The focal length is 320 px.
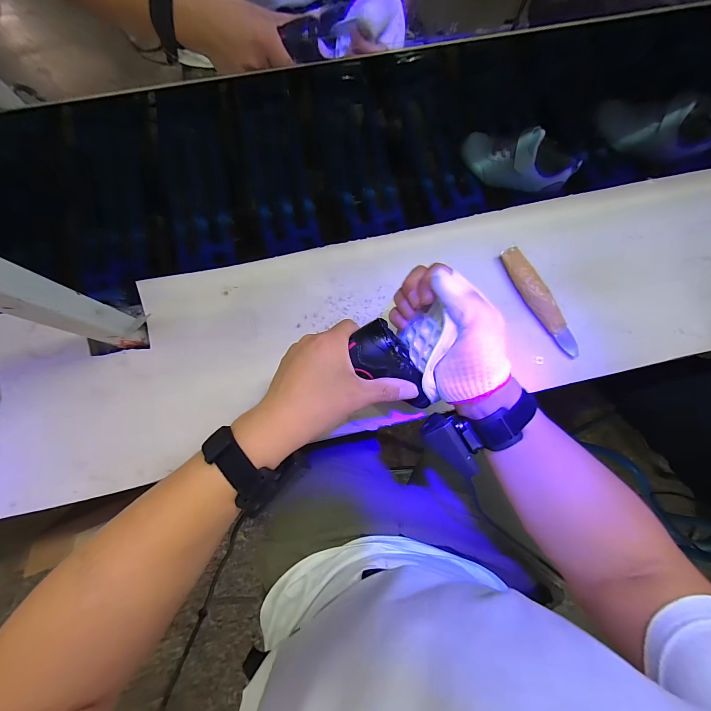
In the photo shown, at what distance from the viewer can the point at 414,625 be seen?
0.242m

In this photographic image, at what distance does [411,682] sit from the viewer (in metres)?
0.195

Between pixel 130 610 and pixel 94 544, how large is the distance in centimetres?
5.1

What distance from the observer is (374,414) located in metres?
0.408

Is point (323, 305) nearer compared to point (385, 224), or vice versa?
point (323, 305)

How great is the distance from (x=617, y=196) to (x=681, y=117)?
184mm

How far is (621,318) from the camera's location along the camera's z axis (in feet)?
1.478

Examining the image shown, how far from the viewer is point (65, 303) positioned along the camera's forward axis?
29.4cm

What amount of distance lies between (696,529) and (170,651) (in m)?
1.475

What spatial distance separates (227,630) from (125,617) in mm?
1087

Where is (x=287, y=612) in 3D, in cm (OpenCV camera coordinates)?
(-9.2, 34.7, 42.8)

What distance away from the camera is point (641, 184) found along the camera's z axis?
475 mm

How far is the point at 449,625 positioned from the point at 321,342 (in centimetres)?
24.0

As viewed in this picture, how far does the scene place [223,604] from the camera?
1010 millimetres

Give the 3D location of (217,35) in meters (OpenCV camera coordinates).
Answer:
(-0.152, -0.352, 0.349)

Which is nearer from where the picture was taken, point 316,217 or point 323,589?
point 323,589

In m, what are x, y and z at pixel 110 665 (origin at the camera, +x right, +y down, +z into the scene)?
(-0.156, 0.198, 0.203)

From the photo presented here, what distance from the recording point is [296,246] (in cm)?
51.3

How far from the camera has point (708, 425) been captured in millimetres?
583

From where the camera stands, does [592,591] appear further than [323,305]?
No

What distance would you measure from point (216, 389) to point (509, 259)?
1.396 ft

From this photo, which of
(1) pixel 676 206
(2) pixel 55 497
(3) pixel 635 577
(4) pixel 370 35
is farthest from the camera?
(1) pixel 676 206

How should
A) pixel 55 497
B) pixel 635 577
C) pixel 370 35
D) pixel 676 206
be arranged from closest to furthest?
pixel 635 577 → pixel 370 35 → pixel 55 497 → pixel 676 206
